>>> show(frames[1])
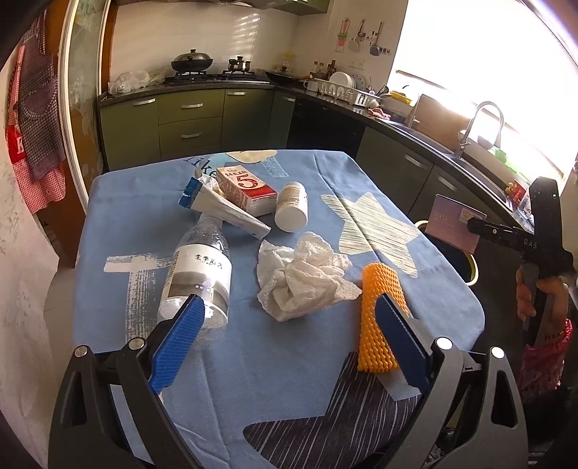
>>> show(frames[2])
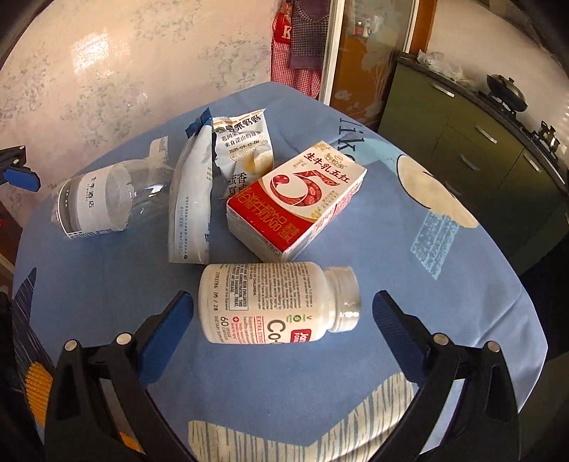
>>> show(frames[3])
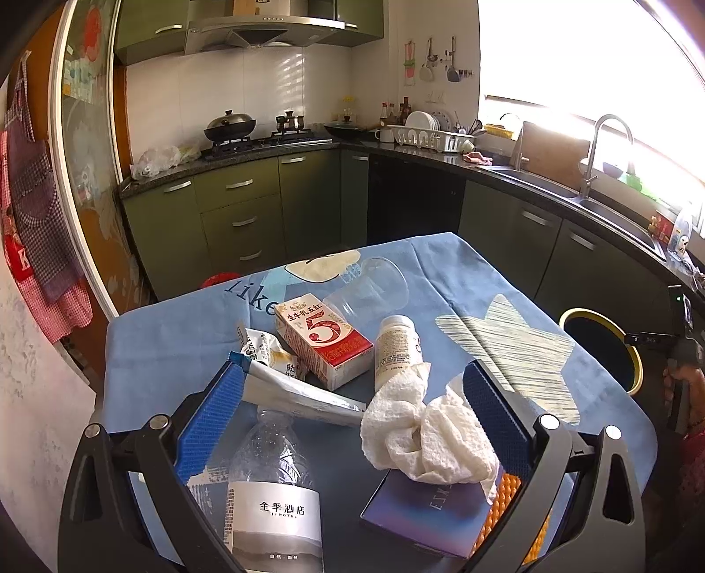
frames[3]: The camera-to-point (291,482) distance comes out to 143 mm.
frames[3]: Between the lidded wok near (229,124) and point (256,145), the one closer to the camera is the lidded wok near (229,124).
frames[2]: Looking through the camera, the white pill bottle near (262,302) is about 103 mm away.
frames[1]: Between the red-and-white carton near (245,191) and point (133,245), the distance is 184 mm.
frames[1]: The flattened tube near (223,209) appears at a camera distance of 273 mm.
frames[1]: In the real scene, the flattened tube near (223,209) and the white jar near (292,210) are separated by 94 mm, point to point.
